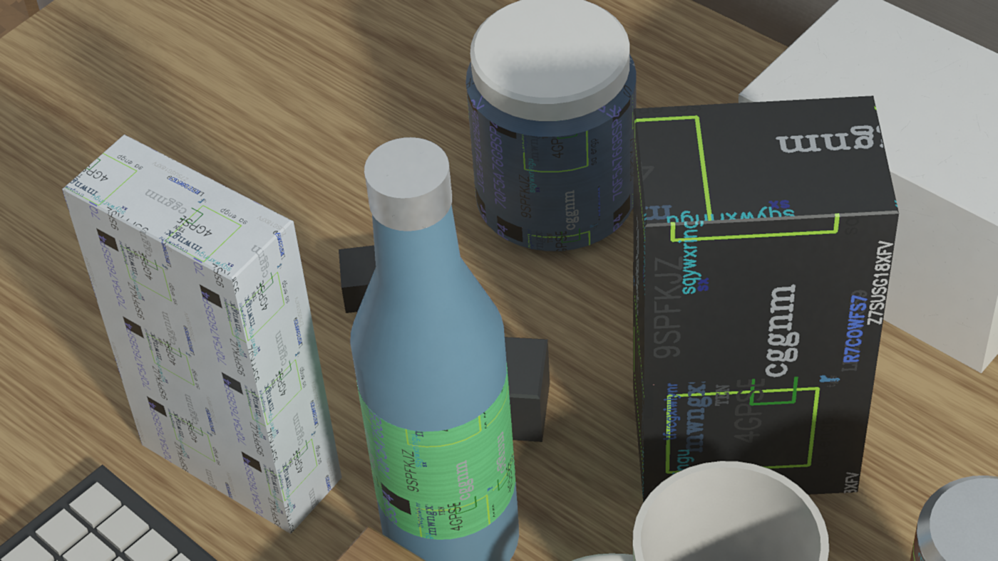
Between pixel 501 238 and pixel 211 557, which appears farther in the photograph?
pixel 501 238

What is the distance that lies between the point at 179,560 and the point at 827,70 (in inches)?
14.47

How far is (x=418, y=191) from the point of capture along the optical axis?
0.695 meters

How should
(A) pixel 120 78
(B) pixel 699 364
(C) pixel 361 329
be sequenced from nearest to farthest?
(C) pixel 361 329
(B) pixel 699 364
(A) pixel 120 78

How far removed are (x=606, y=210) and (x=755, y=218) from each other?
0.742 ft

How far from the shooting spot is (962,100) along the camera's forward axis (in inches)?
35.42

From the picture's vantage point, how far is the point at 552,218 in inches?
37.70

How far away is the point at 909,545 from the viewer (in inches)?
33.87

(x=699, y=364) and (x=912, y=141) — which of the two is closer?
(x=699, y=364)

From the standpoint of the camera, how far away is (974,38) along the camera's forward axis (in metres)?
1.158

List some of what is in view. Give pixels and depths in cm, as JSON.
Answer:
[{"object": "jar", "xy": [552, 123], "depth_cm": 91.5}]

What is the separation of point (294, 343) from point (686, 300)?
0.162 m

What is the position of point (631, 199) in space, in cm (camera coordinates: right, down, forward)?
(6.6, -4.0, 98.5)

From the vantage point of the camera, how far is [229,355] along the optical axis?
2.612ft

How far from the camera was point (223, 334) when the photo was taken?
786 mm

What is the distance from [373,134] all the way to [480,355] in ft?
1.028

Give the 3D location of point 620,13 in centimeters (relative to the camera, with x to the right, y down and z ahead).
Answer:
(6.7, -14.7, 109.7)

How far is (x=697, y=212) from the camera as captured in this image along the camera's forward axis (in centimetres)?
74.7
